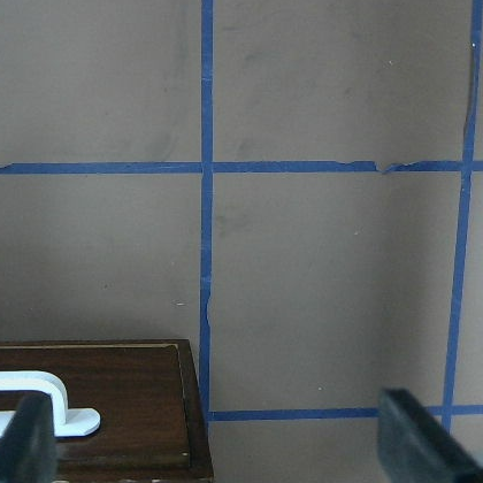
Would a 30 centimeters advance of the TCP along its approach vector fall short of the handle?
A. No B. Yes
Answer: A. No
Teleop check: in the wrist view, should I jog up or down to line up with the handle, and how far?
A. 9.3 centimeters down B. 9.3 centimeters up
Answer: A. 9.3 centimeters down
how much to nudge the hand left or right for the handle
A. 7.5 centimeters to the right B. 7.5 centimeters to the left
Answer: B. 7.5 centimeters to the left
